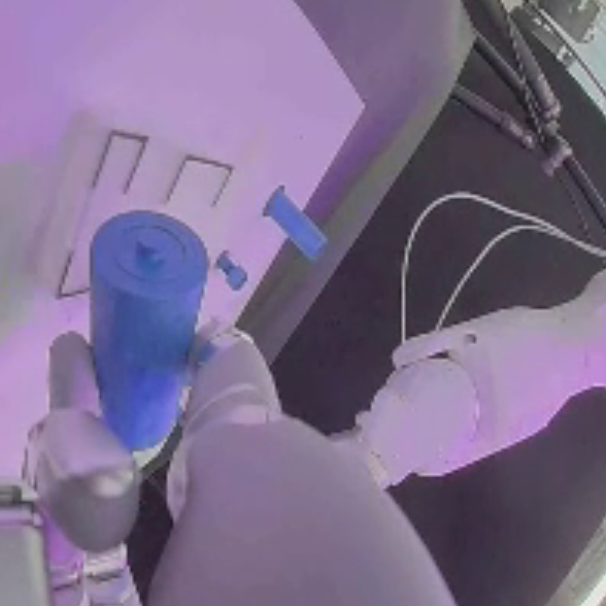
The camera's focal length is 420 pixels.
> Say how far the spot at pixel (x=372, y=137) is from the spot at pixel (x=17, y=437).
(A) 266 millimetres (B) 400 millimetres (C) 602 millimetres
(B)
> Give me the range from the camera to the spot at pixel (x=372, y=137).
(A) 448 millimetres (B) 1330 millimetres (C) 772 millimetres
(A)
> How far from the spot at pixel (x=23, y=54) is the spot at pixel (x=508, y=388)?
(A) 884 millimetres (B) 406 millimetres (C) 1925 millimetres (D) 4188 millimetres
(B)
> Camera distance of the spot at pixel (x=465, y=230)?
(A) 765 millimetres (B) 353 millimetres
(A)
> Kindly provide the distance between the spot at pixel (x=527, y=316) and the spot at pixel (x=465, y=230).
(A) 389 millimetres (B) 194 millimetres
(A)
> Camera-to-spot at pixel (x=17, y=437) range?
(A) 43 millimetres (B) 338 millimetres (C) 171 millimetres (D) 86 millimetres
(C)
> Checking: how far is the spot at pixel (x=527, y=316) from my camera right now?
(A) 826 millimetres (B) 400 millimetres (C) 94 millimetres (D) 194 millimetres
(B)
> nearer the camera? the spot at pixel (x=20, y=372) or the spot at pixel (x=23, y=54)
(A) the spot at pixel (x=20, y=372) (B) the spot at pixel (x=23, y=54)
(B)
